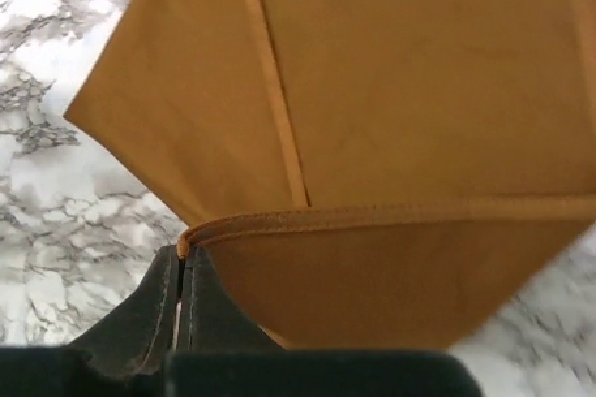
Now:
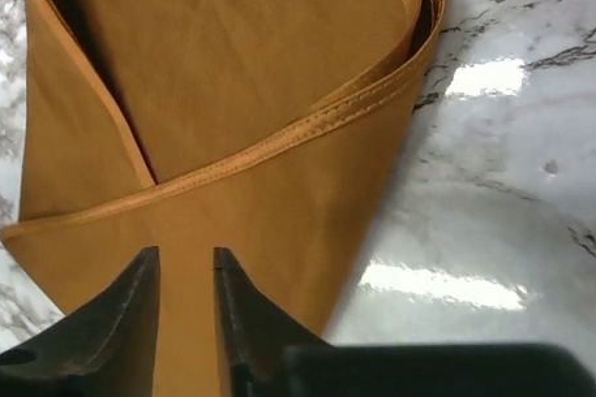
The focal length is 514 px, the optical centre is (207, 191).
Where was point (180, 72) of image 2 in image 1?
out of view
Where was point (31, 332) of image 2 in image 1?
[20, 224]
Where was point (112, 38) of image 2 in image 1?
out of view
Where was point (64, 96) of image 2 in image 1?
out of view
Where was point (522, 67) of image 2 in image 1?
out of view
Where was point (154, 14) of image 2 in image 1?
out of view
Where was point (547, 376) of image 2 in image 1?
on the gripper
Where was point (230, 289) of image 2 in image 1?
on the gripper
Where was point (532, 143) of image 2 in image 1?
out of view
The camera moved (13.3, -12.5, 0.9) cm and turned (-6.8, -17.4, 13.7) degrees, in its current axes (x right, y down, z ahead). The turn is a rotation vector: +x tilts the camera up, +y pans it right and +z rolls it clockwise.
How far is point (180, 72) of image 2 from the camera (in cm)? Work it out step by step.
In image 1: out of view, so can't triangulate
Estimated depth ~ 23.3 cm
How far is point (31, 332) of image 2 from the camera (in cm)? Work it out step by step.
In image 1: (20, 224)
Lens distortion: small
Without the rotation = (20, 224) rotated by (6.8, 17.4, -13.7) degrees = (188, 186)
Disparity in x = 188 - 31 = 157 px
Pixels from centre = 188 - 207 = -19 px
Depth = (focal length * move right - pixels from centre * move ahead) / disparity = (514 * 13.3 - (-19) * 0.9) / 157 = (6836.2 - (-17.1)) / 157 = 6853.3 / 157 = 43.7 cm
